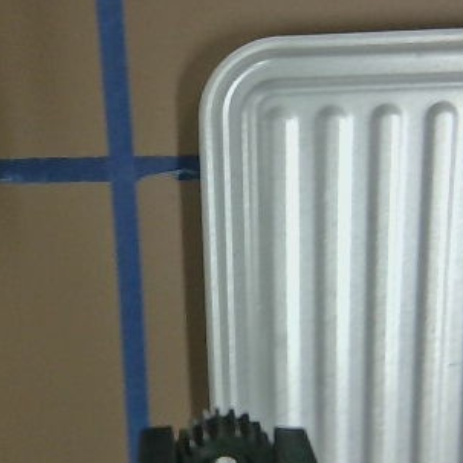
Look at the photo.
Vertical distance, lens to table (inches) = 10.5
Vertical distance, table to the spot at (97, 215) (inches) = 0.0
